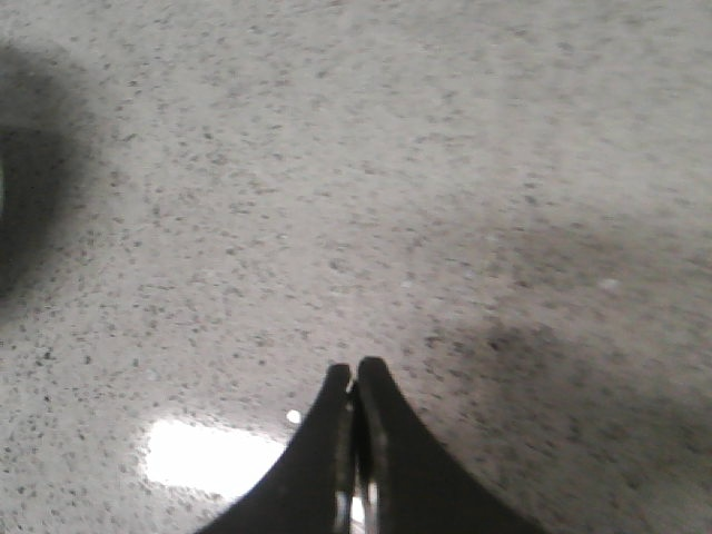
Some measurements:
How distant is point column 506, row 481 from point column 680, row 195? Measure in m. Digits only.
0.116

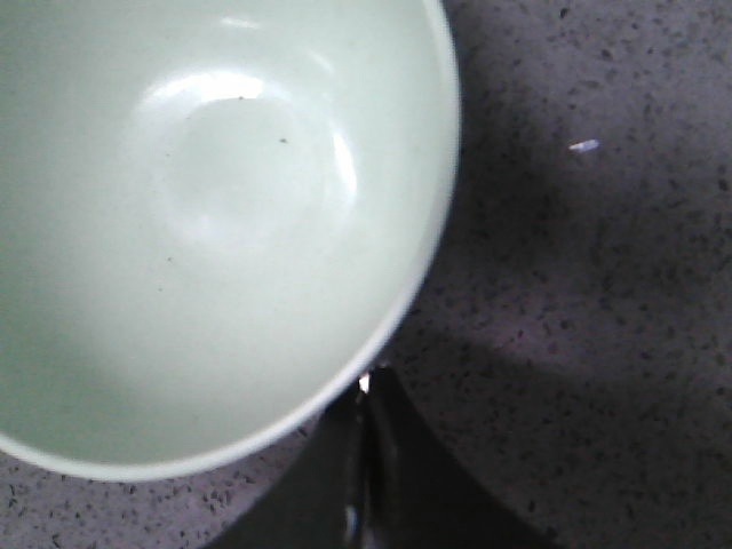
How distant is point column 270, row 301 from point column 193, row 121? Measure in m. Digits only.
0.056

